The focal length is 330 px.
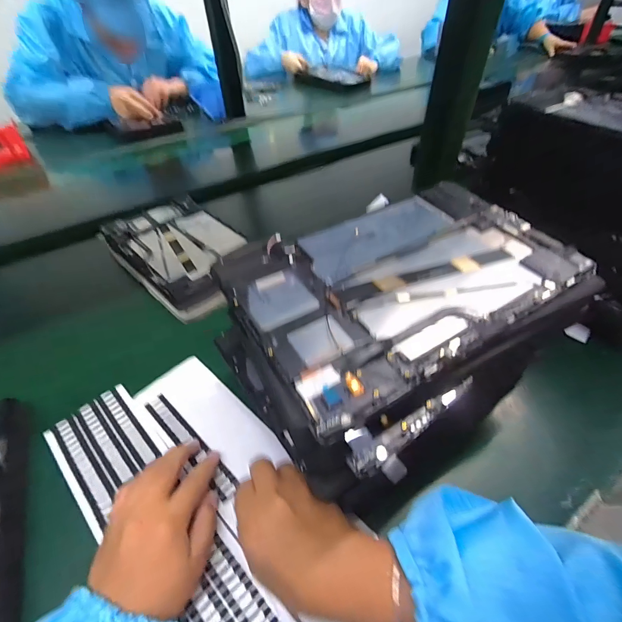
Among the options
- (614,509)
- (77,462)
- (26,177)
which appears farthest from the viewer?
(614,509)

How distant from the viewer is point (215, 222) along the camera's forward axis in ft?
1.81

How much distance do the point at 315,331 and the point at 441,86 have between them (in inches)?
15.01

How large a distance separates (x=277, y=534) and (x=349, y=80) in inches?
53.25

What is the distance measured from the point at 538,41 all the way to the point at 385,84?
0.79 m

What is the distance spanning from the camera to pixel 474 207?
0.950 feet

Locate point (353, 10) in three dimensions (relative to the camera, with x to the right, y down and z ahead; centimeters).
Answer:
(17.6, -121.3, 138.8)

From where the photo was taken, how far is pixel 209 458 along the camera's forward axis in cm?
28.8

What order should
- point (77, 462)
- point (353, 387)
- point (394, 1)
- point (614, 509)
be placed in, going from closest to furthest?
point (353, 387) → point (77, 462) → point (614, 509) → point (394, 1)

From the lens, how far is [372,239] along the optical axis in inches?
10.40

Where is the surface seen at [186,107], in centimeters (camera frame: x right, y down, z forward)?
(-37.8, -61.7, 105.2)

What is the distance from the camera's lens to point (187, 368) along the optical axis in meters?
0.37

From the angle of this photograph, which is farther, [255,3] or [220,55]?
[255,3]

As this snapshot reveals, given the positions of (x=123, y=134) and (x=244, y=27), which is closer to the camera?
(x=123, y=134)

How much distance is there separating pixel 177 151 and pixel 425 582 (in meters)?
1.27

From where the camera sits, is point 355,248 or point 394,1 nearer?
point 355,248

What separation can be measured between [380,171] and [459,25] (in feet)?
1.20

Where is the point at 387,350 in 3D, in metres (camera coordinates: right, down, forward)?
(0.044, 0.023, 0.188)

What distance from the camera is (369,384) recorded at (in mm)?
174

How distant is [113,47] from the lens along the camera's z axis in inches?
34.86

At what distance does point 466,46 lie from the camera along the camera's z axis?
356mm

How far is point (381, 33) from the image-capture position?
1379 millimetres

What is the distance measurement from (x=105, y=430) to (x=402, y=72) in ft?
5.36
